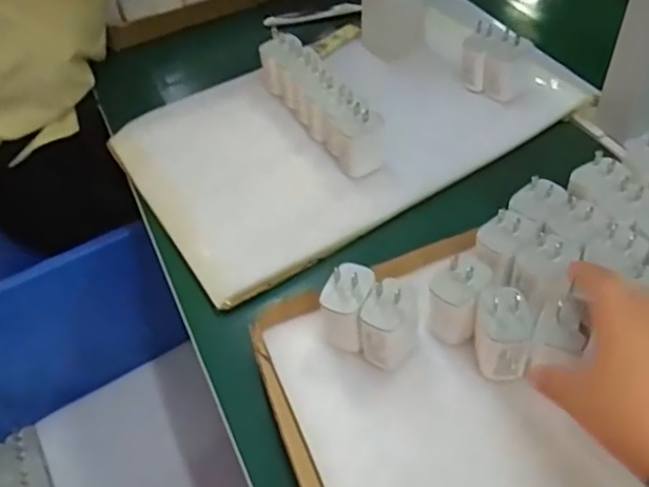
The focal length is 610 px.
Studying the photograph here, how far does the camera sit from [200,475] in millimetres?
687

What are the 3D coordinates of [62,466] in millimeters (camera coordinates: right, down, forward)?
(-308, 262, 713)

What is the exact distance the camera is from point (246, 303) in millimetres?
475

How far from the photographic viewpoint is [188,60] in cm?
74.8

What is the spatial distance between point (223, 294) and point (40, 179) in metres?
0.401

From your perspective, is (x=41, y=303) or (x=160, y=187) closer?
(x=160, y=187)

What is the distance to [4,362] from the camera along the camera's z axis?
2.179ft

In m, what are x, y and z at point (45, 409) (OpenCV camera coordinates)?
(-0.342, 0.203, 0.744)

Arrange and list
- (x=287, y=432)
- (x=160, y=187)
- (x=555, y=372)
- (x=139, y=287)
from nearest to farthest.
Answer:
(x=555, y=372), (x=287, y=432), (x=160, y=187), (x=139, y=287)

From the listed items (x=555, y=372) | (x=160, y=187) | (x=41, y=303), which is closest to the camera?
(x=555, y=372)

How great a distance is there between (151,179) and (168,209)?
0.121 feet

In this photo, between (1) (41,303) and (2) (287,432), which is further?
(1) (41,303)

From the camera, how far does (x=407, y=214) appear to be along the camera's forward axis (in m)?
0.532

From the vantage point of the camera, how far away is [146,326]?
0.774 m

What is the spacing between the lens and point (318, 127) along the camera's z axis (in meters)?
0.569

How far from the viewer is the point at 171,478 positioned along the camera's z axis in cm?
69.3

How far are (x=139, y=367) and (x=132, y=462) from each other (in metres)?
0.123

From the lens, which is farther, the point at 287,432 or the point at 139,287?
the point at 139,287

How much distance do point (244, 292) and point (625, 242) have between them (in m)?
0.272

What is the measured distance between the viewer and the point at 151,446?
2.348 ft

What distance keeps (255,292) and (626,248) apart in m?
0.265

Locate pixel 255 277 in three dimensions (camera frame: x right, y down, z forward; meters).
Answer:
(-0.054, 0.027, 0.473)

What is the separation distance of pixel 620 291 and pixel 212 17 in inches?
25.08
